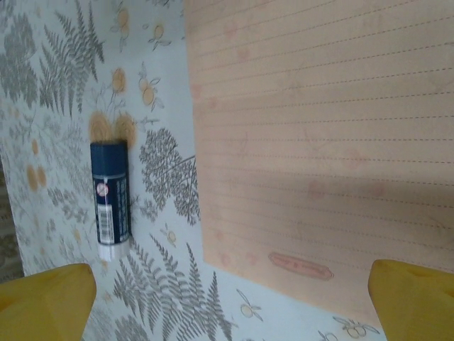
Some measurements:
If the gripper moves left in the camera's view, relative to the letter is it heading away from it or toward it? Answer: away from it
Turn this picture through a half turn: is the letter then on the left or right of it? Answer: left
